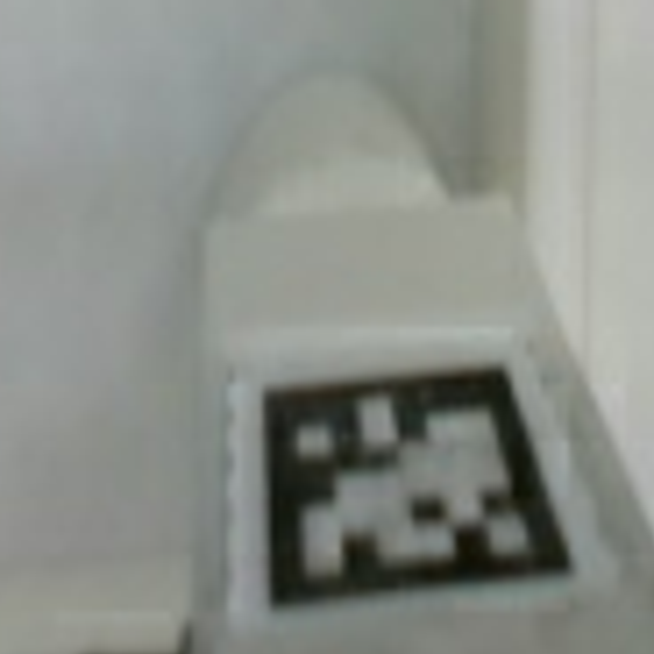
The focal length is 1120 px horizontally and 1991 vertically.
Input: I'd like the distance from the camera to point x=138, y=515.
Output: Approximately 150 mm.
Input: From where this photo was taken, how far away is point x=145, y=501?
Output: Approximately 150 mm.
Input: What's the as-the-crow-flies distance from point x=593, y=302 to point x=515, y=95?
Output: Approximately 15 mm.
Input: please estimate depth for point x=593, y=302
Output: Approximately 123 mm.
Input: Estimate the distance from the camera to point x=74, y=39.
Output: Approximately 139 mm.
